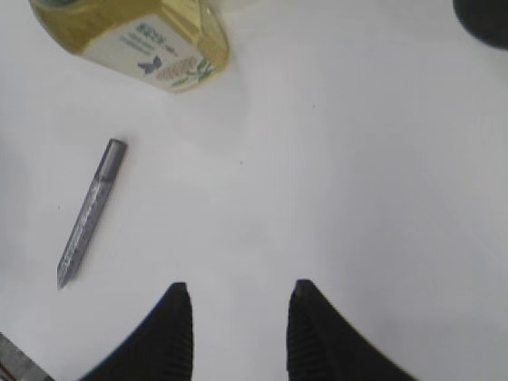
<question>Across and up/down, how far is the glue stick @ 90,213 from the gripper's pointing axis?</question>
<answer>The gripper should go 11.0 cm left and 7.9 cm down.</answer>
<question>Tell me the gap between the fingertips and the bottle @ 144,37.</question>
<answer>Something like 15.6 cm.</answer>
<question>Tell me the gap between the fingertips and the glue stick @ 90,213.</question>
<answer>Something like 25.3 cm.</answer>
